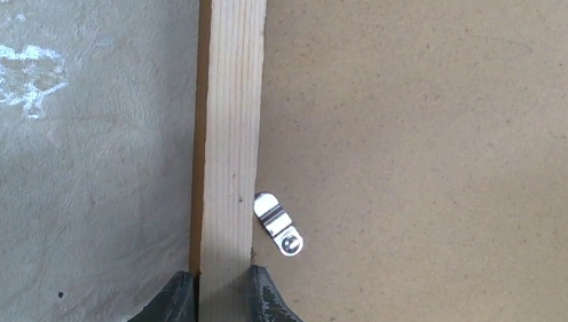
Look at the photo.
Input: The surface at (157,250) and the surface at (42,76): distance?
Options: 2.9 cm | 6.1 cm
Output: 6.1 cm
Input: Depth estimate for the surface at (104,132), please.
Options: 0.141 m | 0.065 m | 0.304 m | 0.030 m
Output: 0.141 m
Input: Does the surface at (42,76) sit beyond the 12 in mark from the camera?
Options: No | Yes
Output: No
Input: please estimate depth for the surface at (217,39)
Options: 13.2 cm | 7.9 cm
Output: 13.2 cm
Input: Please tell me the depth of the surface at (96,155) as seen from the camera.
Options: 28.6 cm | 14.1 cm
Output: 14.1 cm
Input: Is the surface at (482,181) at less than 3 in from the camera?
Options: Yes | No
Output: No
